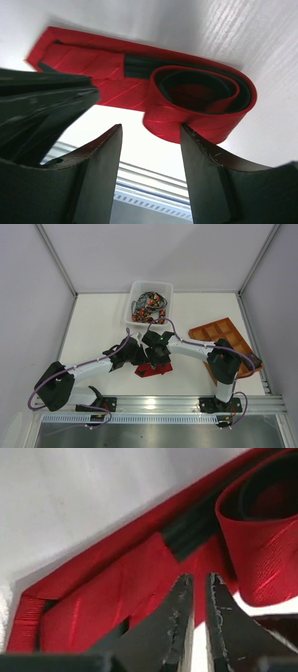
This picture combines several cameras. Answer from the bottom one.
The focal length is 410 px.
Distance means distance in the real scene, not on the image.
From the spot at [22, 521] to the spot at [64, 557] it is 2.3 centimetres.
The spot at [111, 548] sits 18.1 centimetres from the camera.
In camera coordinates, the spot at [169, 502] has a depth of 19.2 centimetres.
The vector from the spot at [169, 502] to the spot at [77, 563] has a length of 5.0 centimetres.
